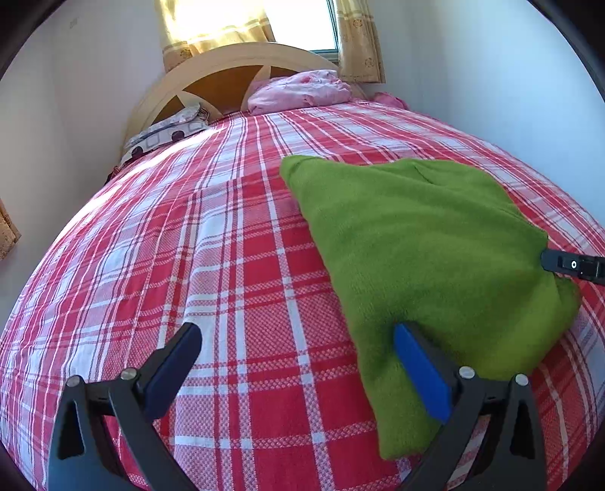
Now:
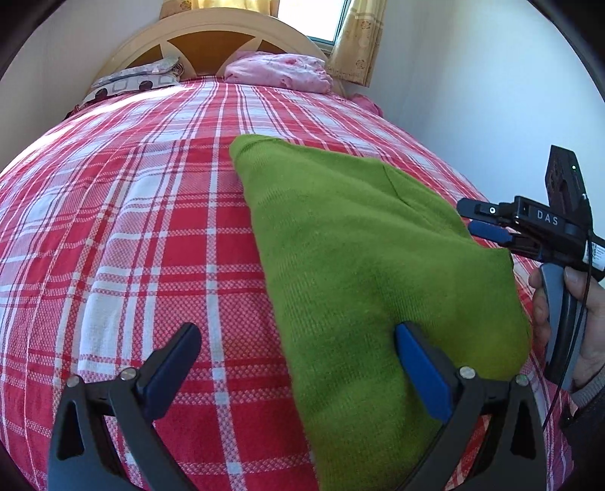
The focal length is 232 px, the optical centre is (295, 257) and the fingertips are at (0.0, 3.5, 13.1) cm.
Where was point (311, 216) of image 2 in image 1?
[361, 220]
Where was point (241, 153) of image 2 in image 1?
[290, 175]
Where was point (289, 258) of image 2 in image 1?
[349, 257]
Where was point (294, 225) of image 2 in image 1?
[349, 230]
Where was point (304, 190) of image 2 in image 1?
[352, 200]
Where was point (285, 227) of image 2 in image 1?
[343, 235]
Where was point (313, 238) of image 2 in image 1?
[366, 237]
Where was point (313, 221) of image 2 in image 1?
[363, 224]
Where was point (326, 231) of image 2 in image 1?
[379, 232]
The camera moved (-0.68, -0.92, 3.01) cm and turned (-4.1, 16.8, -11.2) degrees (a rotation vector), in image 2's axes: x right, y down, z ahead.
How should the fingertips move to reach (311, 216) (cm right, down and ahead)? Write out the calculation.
Match in image 1: (361, 220)
Lens distortion: too large to triangulate
Estimated depth ≈ 13.1 cm
Right of the camera = (x - centre x) · depth / focal length = (311 - 295) · 13.1 / 232 = 0.9 cm
Down from the camera = (y - centre y) · depth / focal length = (216 - 257) · 13.1 / 232 = -2.3 cm
Offset = (right, down, depth) - fingertips = (0.9, -2.3, 13.1) - (0.0, 3.5, 13.1) = (0.9, -5.8, 0.0) cm
If I closed now, would that point be between the fingertips? no
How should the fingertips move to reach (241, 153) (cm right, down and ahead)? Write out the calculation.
Match in image 1: (290, 175)
Lens distortion: small
Without the rotation = (290, 175) rotated by (4.1, -16.8, 11.2) degrees = (238, 146)
Parallax in y = 146 - 153 = -7 px, too small to triangulate
Estimated depth ≈ 20.4 cm
Right of the camera ≈ -5.3 cm
Down from the camera ≈ -10.1 cm
Offset = (right, down, depth) - fingertips = (-5.3, -10.1, 20.4) - (0.0, 3.5, 13.1) = (-5.3, -13.6, 7.3) cm
If I closed now, would that point be between the fingertips? no
